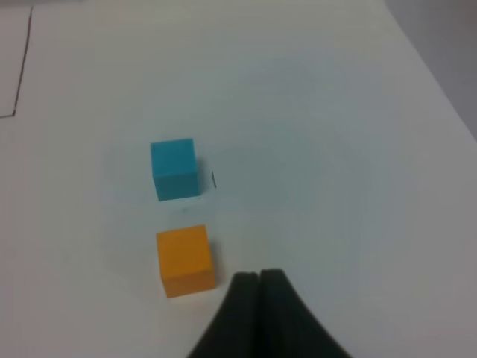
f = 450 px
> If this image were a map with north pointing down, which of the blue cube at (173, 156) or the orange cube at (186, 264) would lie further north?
The orange cube.
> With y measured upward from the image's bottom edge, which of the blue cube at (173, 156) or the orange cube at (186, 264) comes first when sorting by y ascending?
The orange cube.
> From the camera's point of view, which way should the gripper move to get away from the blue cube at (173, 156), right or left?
Right.
